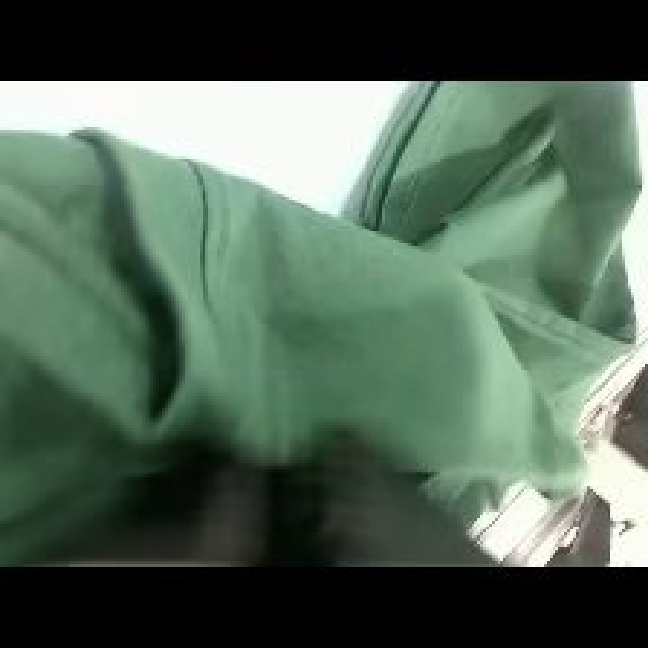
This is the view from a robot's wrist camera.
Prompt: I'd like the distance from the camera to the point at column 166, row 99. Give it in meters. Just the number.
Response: 0.17

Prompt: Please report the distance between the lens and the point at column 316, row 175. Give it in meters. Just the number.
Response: 0.22

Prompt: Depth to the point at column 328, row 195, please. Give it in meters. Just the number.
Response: 0.22

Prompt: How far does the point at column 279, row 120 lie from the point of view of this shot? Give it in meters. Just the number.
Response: 0.20

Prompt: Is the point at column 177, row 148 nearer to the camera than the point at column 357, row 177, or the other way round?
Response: point at column 177, row 148

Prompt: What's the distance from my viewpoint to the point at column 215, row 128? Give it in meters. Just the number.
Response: 0.18

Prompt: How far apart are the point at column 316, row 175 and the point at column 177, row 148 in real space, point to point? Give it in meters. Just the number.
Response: 0.05

